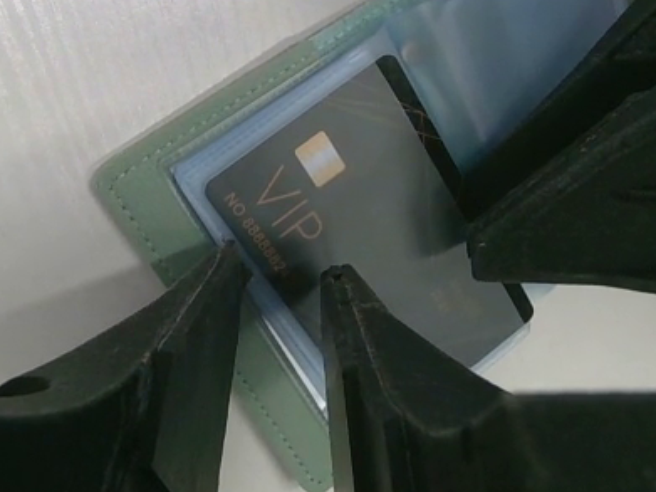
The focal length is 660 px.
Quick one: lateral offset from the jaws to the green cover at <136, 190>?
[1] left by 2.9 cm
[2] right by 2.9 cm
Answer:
1
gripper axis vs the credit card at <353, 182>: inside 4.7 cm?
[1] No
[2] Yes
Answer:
2
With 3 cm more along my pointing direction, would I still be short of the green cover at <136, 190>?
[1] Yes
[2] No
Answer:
2
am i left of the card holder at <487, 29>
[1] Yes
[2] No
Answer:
1
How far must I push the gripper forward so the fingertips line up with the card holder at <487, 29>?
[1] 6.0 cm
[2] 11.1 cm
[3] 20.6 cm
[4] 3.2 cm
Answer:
1
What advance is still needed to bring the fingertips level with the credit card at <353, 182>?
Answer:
2.6 cm
